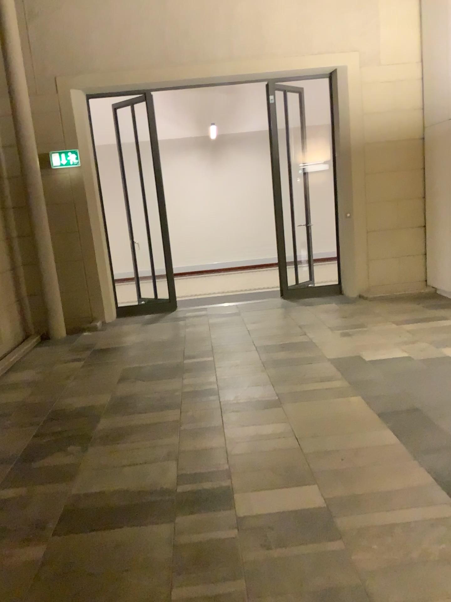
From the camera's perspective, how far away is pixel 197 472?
114 inches

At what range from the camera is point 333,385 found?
13.1ft

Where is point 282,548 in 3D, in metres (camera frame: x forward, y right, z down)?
(2.19, 0.25, 1.11)

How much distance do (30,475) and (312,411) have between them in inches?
74.9

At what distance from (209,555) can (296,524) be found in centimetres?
44

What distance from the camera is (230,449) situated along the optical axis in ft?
10.3

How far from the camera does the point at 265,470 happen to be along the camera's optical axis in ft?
9.34

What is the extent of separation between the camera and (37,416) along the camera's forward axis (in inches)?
154

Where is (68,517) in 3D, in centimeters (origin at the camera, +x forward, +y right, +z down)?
(256, -80, 114)

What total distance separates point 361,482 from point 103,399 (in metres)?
2.26

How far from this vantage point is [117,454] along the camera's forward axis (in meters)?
3.18

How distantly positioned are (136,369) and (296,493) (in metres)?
2.51

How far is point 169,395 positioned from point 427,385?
202cm

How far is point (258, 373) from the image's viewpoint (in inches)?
173

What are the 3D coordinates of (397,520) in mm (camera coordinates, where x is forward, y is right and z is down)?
(2311, 799, 1042)

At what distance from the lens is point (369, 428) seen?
3240mm

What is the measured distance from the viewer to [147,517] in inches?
98.6
